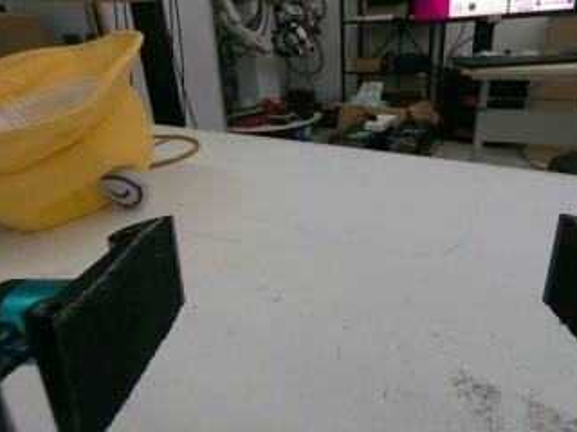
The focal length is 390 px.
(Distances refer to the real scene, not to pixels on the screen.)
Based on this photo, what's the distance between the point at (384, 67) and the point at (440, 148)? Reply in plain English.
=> They're about 0.84 m apart.
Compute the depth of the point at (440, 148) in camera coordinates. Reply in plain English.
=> About 2.51 m from the camera.
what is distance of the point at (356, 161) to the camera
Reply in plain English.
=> Around 0.43 m.
